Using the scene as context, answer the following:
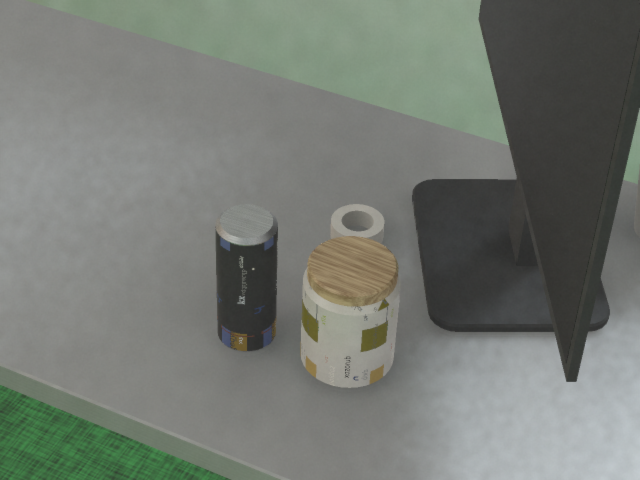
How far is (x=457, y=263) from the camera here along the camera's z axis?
4.203ft

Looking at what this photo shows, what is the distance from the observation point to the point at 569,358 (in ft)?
3.366

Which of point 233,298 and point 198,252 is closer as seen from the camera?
point 233,298

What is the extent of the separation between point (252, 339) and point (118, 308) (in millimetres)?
139

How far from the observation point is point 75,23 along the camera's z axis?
1606mm

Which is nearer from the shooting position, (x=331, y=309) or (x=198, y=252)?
(x=331, y=309)

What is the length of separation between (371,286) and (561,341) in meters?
0.161

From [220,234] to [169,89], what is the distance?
1.422 feet

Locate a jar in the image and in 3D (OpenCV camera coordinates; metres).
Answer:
(349, 311), at (0.024, 0.059, 1.101)

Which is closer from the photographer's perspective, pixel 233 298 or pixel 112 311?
pixel 233 298

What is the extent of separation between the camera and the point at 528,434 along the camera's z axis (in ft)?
3.712

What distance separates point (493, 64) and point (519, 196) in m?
0.161

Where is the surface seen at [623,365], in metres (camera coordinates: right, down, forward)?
(0.273, 0.113, 1.198)

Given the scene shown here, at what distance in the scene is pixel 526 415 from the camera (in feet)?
3.766

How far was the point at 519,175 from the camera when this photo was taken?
122.0 cm

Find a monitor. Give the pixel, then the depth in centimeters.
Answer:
(560, 170), 105.5 centimeters

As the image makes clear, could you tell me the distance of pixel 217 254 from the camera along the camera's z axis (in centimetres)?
113.6

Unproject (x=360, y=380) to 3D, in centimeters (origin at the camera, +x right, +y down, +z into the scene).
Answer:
(3.5, 12.2, 115.3)

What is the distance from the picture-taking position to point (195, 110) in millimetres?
1477
